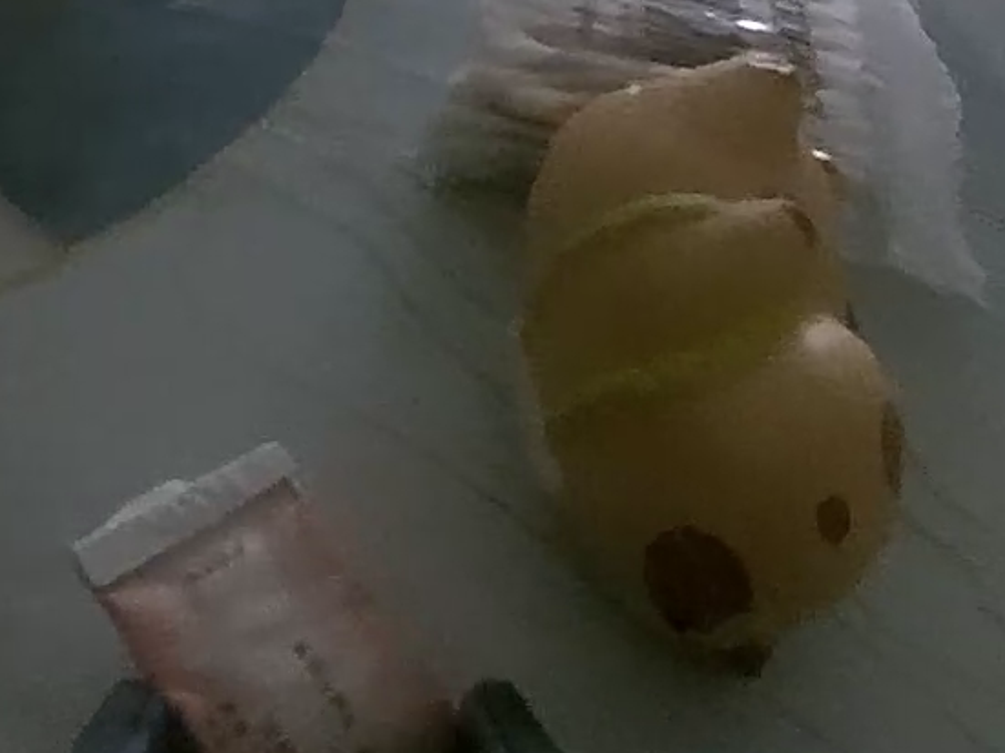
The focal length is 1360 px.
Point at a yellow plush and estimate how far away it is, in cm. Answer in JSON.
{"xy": [719, 416], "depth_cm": 15.0}
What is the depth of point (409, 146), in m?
0.227
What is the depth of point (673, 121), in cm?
16.6
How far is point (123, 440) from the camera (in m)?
0.194
